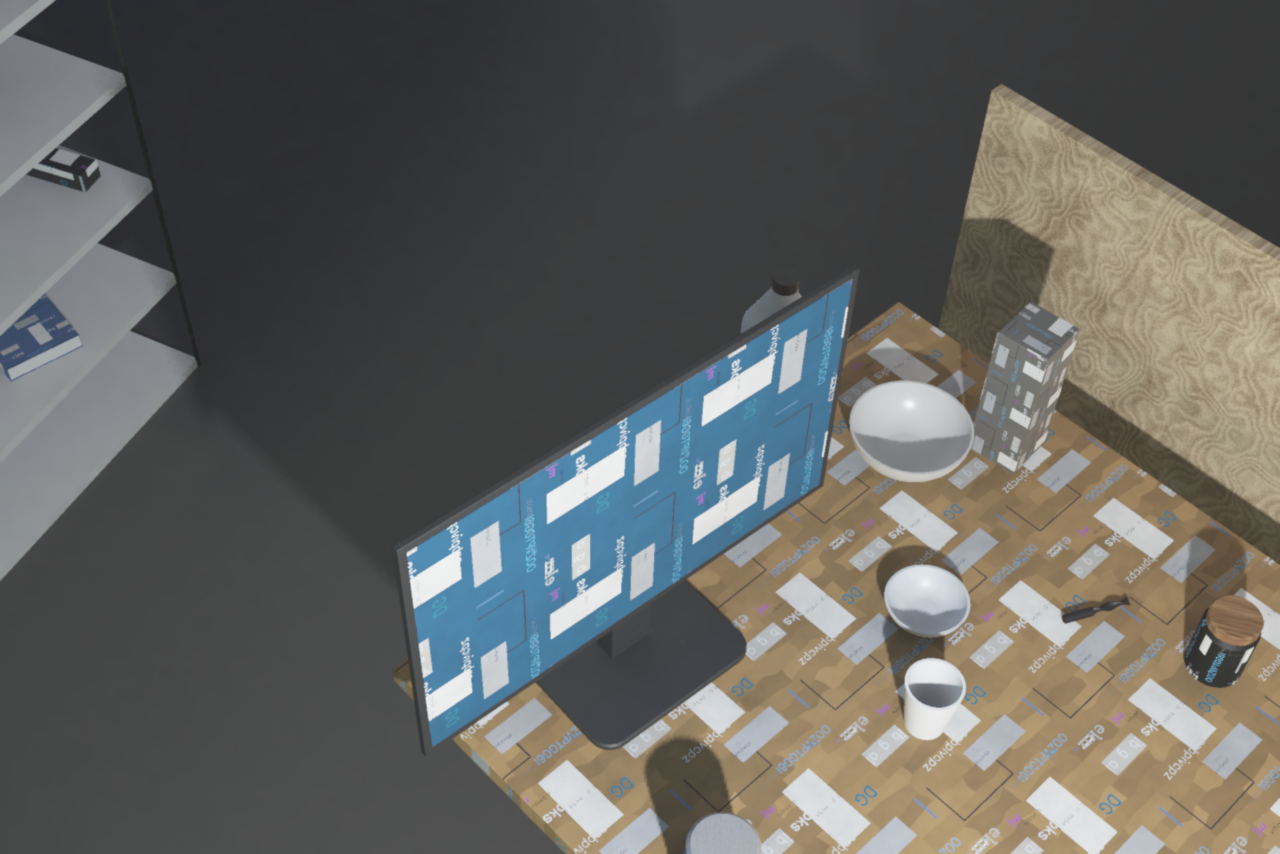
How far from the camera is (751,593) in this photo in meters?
1.984

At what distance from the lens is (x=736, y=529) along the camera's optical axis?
6.217 feet

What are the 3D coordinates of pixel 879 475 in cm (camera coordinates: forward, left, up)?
(210.6, -29.7, -6.0)

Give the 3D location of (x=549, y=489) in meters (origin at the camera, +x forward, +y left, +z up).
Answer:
(1.575, 0.084, -0.058)

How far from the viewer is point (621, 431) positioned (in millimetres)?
1598

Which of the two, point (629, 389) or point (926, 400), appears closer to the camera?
point (926, 400)

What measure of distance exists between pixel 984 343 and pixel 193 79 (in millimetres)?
2067

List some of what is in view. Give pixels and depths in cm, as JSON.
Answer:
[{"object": "jar", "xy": [1224, 641], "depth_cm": 185.0}, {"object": "box", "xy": [1022, 386], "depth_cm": 200.8}]

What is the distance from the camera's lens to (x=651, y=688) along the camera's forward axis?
6.182ft

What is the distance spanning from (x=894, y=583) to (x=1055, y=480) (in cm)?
28.5

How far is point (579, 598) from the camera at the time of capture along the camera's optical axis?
1.746 meters

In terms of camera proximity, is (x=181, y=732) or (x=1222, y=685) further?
(x=181, y=732)

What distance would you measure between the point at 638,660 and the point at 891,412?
19.38 inches

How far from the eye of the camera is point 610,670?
6.228ft

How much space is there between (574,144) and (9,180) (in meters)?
1.383

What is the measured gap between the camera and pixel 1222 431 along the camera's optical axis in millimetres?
2175

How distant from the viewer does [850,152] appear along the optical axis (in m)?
3.620

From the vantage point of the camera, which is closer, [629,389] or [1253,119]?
[629,389]
